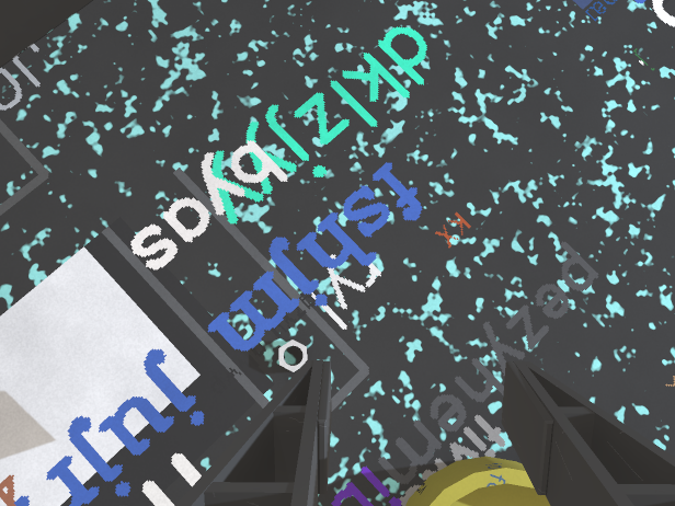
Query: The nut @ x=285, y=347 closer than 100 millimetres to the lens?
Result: no
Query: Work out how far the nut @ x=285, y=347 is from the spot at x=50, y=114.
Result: Approximately 123 millimetres.
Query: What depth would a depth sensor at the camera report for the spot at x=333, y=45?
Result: Close to 212 millimetres.
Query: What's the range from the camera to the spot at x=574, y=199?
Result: Looks like 207 millimetres.
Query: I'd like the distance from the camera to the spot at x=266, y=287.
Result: The depth is 194 millimetres.
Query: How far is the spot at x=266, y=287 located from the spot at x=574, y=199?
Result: My estimate is 123 millimetres.
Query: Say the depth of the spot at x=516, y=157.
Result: Roughly 209 millimetres from the viewpoint.
